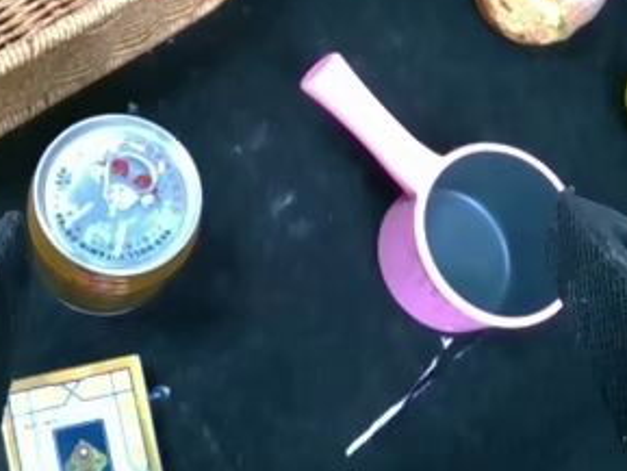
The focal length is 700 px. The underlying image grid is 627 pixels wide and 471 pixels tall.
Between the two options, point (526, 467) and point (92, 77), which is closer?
point (92, 77)

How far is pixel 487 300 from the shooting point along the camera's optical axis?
1.250 ft

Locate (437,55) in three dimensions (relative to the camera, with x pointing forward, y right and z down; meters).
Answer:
(0.410, 0.069, -0.102)

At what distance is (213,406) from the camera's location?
1.050ft

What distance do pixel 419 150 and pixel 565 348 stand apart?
148 millimetres

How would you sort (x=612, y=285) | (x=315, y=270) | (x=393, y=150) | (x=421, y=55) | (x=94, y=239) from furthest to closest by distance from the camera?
(x=421, y=55) → (x=315, y=270) → (x=393, y=150) → (x=94, y=239) → (x=612, y=285)

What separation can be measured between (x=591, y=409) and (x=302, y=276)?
17.4cm

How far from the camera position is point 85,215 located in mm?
238

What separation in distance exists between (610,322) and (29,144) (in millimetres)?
283

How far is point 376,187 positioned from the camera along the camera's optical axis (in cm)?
37.7

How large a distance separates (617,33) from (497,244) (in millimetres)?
174

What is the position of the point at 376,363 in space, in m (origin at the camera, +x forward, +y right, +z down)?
(0.354, 0.030, 0.064)

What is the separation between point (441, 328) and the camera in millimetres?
366

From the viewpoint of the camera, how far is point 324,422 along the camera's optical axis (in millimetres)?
337

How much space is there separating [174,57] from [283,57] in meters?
0.058

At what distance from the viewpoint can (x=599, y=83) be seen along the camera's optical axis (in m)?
0.447

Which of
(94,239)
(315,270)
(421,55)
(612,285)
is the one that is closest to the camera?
(612,285)

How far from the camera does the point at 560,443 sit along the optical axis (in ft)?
1.243

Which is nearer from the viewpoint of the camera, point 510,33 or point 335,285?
point 335,285

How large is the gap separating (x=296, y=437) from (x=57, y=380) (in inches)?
4.50

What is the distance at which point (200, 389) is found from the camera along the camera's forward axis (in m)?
0.320

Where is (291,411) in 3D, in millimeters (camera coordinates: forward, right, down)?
(333, -11, 84)

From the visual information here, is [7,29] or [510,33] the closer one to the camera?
[7,29]
